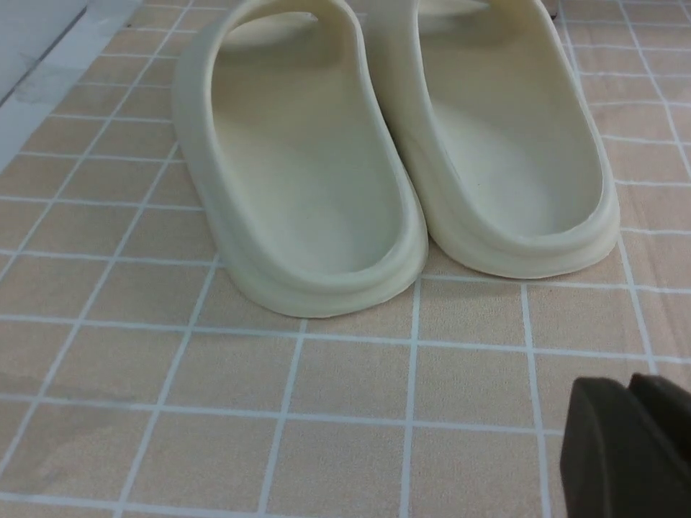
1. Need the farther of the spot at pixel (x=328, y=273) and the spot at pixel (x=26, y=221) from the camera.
spot at pixel (x=26, y=221)
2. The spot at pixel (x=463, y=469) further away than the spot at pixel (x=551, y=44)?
Nope
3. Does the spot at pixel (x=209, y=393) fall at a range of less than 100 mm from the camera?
Nope
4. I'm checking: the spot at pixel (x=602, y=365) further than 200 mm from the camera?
Yep
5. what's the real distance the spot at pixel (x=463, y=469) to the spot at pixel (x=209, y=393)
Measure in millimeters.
103
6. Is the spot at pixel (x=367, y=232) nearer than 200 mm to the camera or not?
Nope
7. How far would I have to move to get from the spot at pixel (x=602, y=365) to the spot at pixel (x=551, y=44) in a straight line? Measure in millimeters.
176
